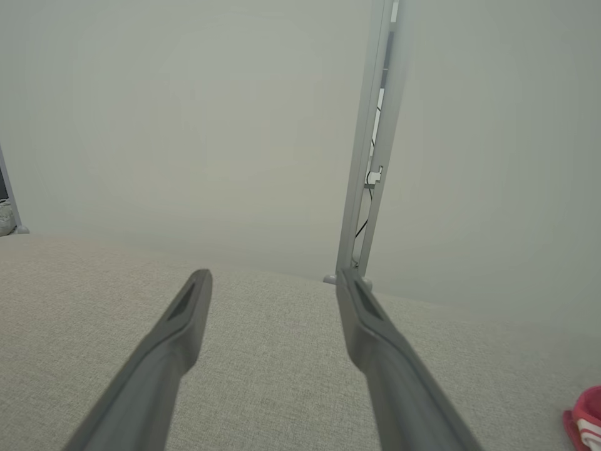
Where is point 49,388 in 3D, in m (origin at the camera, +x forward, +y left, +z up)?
(0.225, 0.201, -0.132)

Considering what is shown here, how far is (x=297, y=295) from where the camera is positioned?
1.332 ft

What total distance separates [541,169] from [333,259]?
429 mm

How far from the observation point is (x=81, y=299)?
33.6 centimetres

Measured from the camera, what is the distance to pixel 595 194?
1.933 feet

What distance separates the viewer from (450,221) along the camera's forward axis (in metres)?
0.669

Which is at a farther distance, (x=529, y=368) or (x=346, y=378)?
(x=529, y=368)

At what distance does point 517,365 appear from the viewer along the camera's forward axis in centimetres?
32.7

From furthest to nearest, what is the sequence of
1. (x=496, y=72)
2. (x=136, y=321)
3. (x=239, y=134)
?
(x=239, y=134) > (x=496, y=72) > (x=136, y=321)

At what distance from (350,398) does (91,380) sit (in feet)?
0.705

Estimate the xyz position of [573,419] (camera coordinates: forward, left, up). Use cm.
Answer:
(25.3, -21.4, -15.3)

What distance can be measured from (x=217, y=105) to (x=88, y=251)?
39.8 cm

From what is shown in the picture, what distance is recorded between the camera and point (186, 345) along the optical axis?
3.05 inches

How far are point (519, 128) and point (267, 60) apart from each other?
1.598 ft

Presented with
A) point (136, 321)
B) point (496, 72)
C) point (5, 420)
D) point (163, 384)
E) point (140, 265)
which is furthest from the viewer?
point (496, 72)

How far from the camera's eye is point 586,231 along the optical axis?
610 mm

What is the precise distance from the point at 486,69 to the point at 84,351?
0.724m

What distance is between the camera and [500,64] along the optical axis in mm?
563

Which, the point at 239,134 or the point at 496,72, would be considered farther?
the point at 239,134

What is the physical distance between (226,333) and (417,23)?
61.1 cm

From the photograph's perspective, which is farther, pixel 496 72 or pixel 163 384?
pixel 496 72

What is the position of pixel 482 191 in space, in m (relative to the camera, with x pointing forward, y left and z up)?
(0.636, -0.352, 0.067)

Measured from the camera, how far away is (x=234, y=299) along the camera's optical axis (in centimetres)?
37.8
